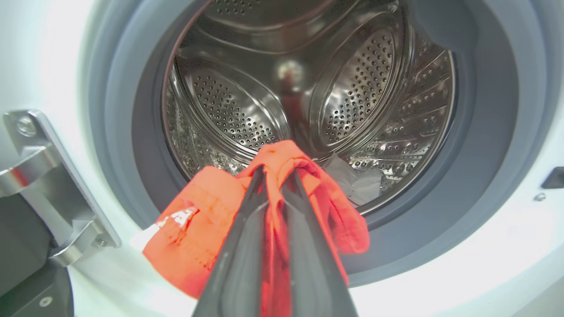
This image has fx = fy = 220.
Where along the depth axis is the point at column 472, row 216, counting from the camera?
20.2 centimeters from the camera.
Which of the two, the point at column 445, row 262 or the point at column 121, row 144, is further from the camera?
The point at column 445, row 262, it's more distant.
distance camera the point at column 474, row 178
Close to 20.5 centimeters.
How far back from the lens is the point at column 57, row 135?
I'd estimate 15.5 centimeters.
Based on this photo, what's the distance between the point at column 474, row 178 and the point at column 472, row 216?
It's about 3.7 centimeters.
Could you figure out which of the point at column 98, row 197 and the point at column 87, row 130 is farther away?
The point at column 98, row 197, by depth.
